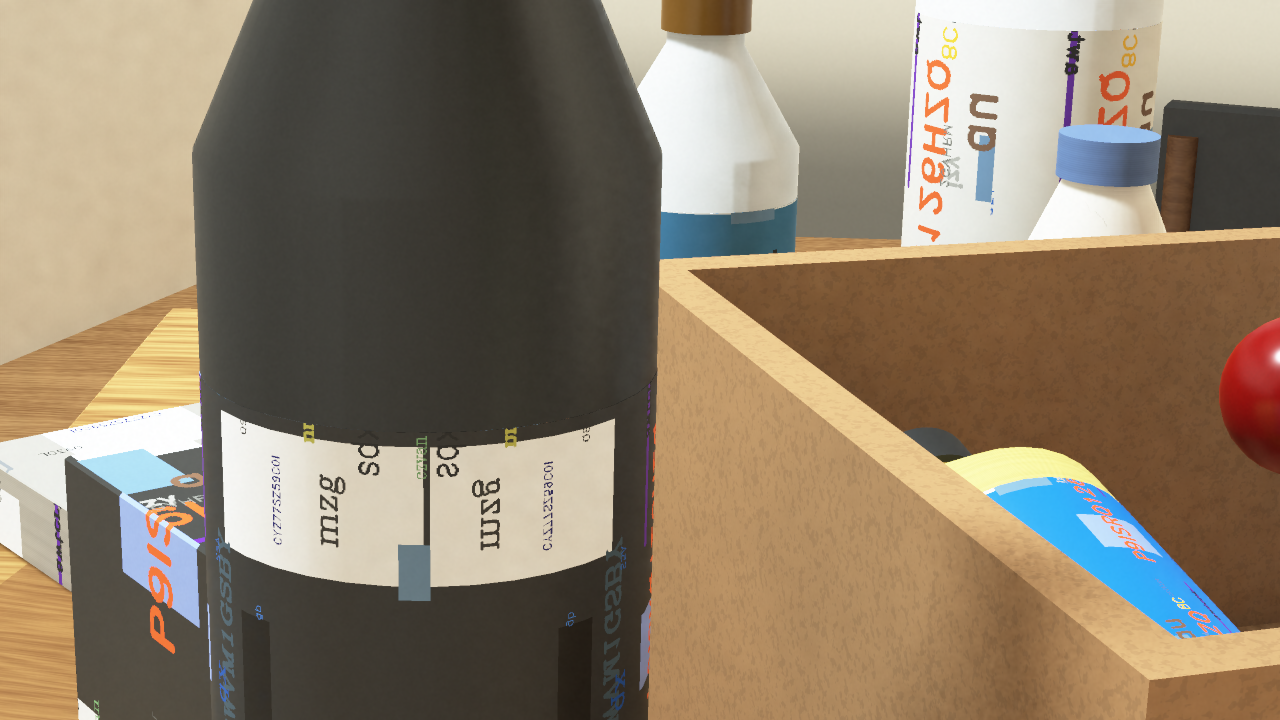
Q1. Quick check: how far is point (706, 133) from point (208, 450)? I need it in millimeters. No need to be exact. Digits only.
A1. 370

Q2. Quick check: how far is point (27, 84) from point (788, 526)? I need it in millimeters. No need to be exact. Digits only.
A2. 3740

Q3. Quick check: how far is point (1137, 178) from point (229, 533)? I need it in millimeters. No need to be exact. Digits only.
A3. 367

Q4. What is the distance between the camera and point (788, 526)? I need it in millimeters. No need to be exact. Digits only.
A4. 455

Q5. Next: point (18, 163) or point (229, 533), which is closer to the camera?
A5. point (229, 533)

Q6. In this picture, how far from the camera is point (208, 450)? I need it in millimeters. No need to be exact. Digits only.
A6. 348

